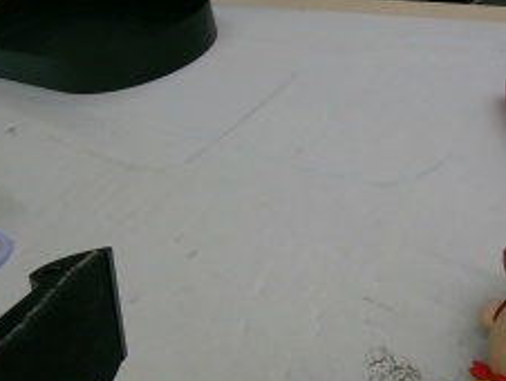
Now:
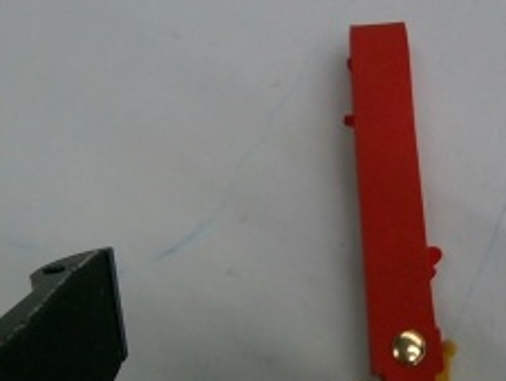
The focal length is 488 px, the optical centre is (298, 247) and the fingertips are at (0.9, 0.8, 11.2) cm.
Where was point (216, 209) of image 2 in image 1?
[444, 158]
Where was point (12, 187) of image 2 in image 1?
[326, 157]
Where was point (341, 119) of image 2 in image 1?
out of view
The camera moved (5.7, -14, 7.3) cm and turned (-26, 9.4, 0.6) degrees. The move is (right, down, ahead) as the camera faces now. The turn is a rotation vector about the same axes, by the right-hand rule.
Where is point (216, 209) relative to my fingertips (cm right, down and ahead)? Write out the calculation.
In image 1: (444, 158)
Lens distortion: small
With the camera's turn undone = (444, 158) rotated by (26, -9.4, -0.6) degrees = (378, -104)
Disparity in y = -104 - 209 = -313 px
Pixels from centre = -104 - 247 = -351 px
Depth = (focal length × move down - pixels from centre × move ahead) / disparity = (488 × (-14) - (-351) × 7.3) / (-313) = (-6832 - (-2562.3)) / (-313) = -4269.7 / (-313) = 13.6 cm
Right of the camera = (x - centre x) × depth / focal length = (216 - 298) × 13.6 / 488 = -2.3 cm
Down from the camera = (y - centre y) × depth / focal length = (209 - 247) × 13.6 / 488 = -1.1 cm
Offset = (right, down, depth) - fingertips = (-2.3, -1.1, 13.6) - (0.9, 0.8, 11.2) = (-3.2, -1.9, 2.4) cm
If I closed now, would that point be between the fingertips? no
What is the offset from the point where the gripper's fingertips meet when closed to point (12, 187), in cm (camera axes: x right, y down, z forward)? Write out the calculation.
In image 1: (326, 157)
Lens distortion: small
With the camera's turn undone = (326, 157) rotated by (26, -9.4, -0.6) degrees = (239, -115)
Disparity in y = -115 - 187 = -302 px
Pixels from centre = -115 - 247 = -362 px
Depth = (focal length × move down - pixels from centre × move ahead) / disparity = (488 × (-14) - (-362) × 7.3) / (-302) = (-6832 - (-2642.6)) / (-302) = -4189.4 / (-302) = 13.9 cm
Right of the camera = (x - centre x) × depth / focal length = (12 - 298) × 13.9 / 488 = -8.1 cm
Down from the camera = (y - centre y) × depth / focal length = (187 - 247) × 13.9 / 488 = -1.7 cm
Offset = (right, down, depth) - fingertips = (-8.1, -1.7, 13.9) - (0.9, 0.8, 11.2) = (-9.0, -2.5, 2.7) cm
If I closed now, would that point be between the fingertips? no
